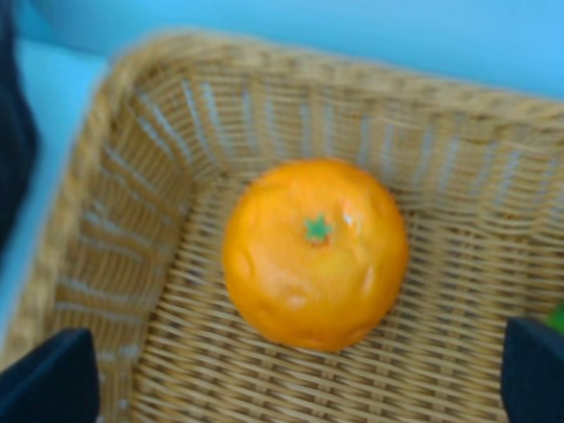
Can you estimate how wide the orange actually is? (Unit: inches)
It measures about 2.9 inches.
how far is the tan basket at (198, 110) from the orange at (315, 255) in real life
(Unit: inches)
Best guess: 3.5 inches.
what is distance of the tan basket to the camera
(Unit: inches)
Approximately 9.6 inches.
Camera-to-orange range? (Unit: inches)
I'd say 8.0 inches.
